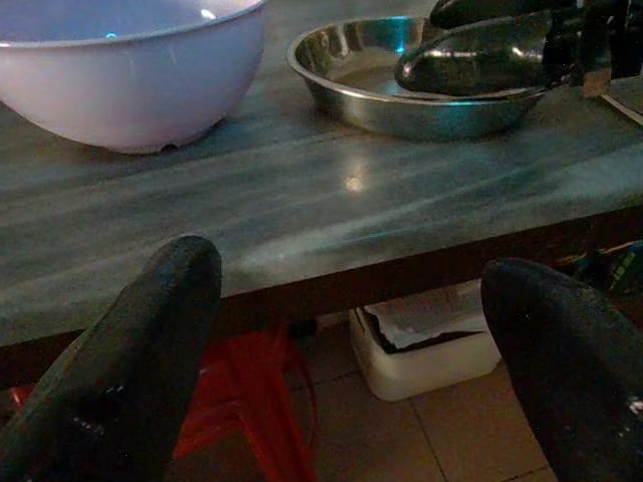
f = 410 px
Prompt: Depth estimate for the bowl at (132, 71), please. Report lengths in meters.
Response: 0.150 m.

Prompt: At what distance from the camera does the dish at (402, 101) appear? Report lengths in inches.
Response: 7.3 in.

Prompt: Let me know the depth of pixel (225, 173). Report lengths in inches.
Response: 7.4 in.

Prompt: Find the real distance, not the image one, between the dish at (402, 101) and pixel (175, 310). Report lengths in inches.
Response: 5.8 in.

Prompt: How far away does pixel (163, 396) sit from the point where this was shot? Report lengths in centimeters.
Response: 6.8 cm.

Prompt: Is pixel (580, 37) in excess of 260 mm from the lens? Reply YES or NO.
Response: NO.

